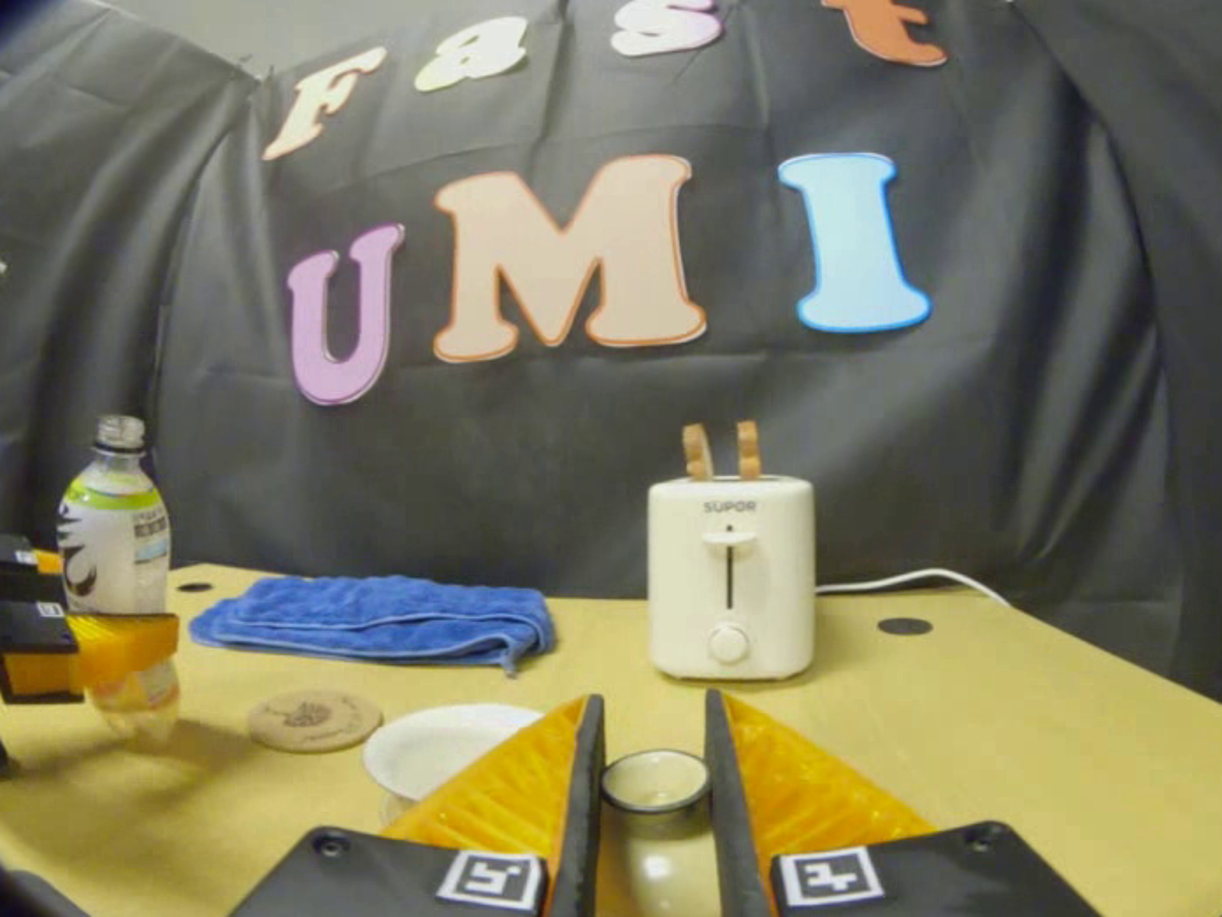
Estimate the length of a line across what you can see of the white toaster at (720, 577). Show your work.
Actual size ≈ 12.5 cm
Opposite edges: (648, 577), (813, 577)
Size in pixels = 813 − 648 = 165 px
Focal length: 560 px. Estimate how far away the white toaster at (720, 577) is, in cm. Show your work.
Distance = focal length × actual size / size in pixels = 560 × 12.5 / 165 = 42.4 cm
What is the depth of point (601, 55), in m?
0.744
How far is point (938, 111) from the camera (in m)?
0.636
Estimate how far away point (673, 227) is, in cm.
71.6
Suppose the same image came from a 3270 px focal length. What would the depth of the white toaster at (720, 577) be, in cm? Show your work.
Distance = focal length × actual size / size in pixels = 3270 × 12.5 / 165 = 247.7 cm
